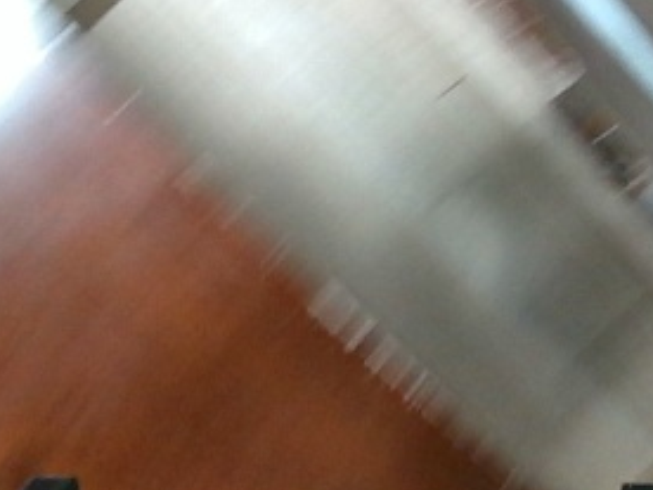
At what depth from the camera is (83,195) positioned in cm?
26.8

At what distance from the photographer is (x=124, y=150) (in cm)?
26.5

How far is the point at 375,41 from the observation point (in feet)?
1.125

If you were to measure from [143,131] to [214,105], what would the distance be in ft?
0.271

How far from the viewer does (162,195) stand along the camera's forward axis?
0.269 meters

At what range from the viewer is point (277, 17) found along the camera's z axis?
0.337 metres

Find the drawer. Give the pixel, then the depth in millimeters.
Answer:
(450, 195), 357 millimeters

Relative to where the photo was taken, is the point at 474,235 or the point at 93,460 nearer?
the point at 93,460

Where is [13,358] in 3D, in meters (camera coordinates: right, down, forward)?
(-0.090, 0.032, 0.279)

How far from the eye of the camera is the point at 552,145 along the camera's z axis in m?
0.323

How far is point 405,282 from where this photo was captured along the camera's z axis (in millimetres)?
365

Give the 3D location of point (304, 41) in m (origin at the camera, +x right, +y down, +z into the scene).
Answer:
(-0.008, -0.076, 0.340)

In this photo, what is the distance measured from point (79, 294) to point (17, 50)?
7.1 cm

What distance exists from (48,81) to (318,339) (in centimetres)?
10.8

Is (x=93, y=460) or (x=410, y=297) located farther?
(x=410, y=297)

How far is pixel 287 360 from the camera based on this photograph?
284 millimetres

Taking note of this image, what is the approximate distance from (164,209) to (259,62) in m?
0.094
